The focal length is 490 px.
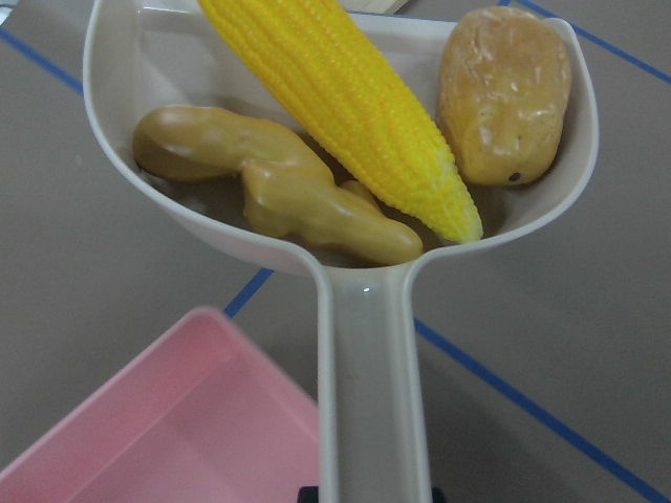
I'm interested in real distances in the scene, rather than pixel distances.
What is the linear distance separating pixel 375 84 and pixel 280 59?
0.039m

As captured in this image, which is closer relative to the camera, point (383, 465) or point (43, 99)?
point (383, 465)

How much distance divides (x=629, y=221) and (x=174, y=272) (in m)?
0.409

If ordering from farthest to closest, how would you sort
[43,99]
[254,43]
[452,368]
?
[43,99] → [452,368] → [254,43]

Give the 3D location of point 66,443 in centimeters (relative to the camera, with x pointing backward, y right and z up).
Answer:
(-27.9, -15.5, -10.9)

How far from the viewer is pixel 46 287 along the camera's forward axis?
0.399m

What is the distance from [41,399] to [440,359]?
30.6cm

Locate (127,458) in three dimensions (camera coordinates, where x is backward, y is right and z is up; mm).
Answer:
(-346, -148, -145)

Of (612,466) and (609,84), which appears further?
(609,84)

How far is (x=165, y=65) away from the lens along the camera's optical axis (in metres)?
0.227

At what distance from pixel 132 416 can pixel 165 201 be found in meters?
0.218

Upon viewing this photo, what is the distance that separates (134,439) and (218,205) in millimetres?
227

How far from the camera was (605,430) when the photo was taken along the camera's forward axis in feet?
1.224

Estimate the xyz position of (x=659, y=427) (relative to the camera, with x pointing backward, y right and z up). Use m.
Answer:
(-0.376, 0.251, -0.134)

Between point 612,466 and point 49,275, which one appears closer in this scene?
point 612,466

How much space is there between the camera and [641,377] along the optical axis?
0.390 metres

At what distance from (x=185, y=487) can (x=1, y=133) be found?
0.366m

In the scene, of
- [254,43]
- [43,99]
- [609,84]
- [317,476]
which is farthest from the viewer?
[609,84]

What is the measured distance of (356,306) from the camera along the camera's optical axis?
154 mm

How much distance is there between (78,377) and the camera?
0.372m

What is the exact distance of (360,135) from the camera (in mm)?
193

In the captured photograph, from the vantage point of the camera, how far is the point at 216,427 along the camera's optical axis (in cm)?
35.9

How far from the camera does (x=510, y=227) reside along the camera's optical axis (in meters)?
0.212
